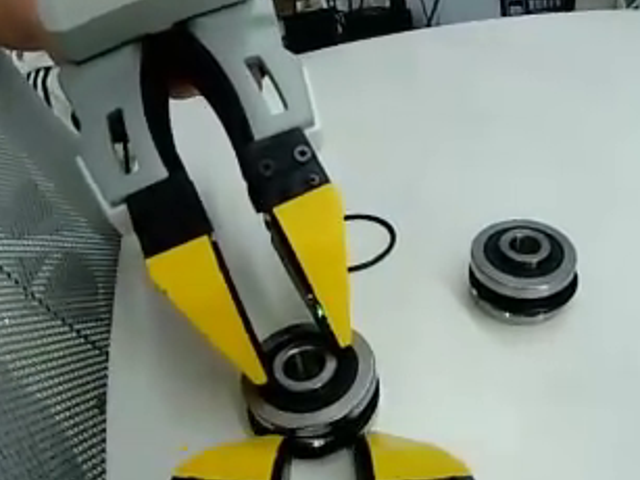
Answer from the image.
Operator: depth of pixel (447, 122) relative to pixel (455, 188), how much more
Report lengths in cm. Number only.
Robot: 7.8
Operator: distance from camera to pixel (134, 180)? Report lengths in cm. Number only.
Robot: 13.0
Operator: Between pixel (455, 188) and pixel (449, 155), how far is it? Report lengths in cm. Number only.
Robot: 4.3
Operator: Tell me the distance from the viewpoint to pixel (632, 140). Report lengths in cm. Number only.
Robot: 24.1
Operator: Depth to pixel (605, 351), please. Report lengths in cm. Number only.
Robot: 12.8
